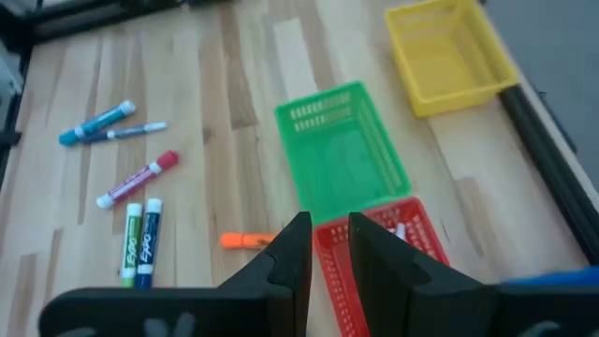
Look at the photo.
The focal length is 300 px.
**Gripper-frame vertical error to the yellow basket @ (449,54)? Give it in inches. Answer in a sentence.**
For the arm to point straight at the yellow basket @ (449,54), its up/down shift in the gripper's frame is 2.3 inches up.

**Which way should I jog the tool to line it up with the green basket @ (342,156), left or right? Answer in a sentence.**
To bring the tool in line with the green basket @ (342,156), nudge it right.

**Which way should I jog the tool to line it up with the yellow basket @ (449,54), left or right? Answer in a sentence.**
To bring the tool in line with the yellow basket @ (449,54), nudge it right.

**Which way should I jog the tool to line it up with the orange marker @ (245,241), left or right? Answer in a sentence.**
To bring the tool in line with the orange marker @ (245,241), nudge it left.

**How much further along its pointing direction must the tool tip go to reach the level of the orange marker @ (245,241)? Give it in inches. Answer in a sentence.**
The forward distance from the fingertips along the tool axis to the orange marker @ (245,241) is 8.2 inches.

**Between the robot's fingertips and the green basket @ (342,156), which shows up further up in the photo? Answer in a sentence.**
The green basket @ (342,156) is further up in the photo.

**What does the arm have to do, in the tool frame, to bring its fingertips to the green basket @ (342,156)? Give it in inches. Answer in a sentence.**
Measured from the fingertips in the gripper's own frame, the green basket @ (342,156) lies 1.6 inches right, 2.6 inches down and 10.9 inches forward.

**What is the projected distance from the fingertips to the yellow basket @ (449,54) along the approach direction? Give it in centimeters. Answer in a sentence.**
The forward distance from the fingertips along the tool axis to the yellow basket @ (449,54) is 36.1 centimeters.

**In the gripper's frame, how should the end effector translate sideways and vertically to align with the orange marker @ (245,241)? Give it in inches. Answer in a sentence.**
To line the gripper up with the orange marker @ (245,241) in its own frame, it should move 3.0 inches left and 5.8 inches down.

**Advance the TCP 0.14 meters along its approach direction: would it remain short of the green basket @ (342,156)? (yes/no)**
Yes.

